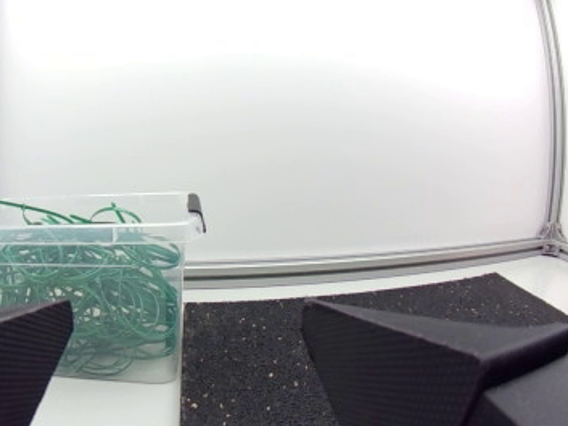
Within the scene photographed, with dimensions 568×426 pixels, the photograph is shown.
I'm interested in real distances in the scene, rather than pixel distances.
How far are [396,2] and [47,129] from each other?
0.71 m

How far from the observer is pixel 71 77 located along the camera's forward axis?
1.676 feet

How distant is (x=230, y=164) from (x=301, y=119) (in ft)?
0.49

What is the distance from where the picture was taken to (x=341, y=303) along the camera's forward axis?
52.8cm

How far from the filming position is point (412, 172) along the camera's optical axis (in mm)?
706

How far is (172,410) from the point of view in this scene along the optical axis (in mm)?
293

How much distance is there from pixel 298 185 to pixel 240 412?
428mm

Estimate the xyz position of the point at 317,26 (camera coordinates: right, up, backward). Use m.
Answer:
(0.078, 0.333, -0.604)

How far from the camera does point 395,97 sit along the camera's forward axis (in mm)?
667

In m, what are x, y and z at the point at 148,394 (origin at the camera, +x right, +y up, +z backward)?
(-0.123, -0.181, -0.310)

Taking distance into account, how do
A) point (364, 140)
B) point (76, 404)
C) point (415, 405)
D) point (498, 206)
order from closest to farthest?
point (415, 405)
point (76, 404)
point (364, 140)
point (498, 206)

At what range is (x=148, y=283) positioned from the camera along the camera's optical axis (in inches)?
11.74

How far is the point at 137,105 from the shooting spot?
55.2cm

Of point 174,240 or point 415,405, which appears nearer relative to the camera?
point 415,405

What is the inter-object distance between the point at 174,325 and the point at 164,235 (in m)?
0.10

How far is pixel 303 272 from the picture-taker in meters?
0.64

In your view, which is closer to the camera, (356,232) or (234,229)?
(234,229)

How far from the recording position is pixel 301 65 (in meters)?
0.61

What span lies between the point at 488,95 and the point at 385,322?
85.7 centimetres

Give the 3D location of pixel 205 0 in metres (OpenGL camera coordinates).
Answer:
(-0.115, 0.368, -0.545)

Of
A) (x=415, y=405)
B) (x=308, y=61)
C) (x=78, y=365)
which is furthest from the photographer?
(x=308, y=61)

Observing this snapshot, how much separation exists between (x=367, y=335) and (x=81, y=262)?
273 millimetres

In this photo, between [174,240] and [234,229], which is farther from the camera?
[234,229]
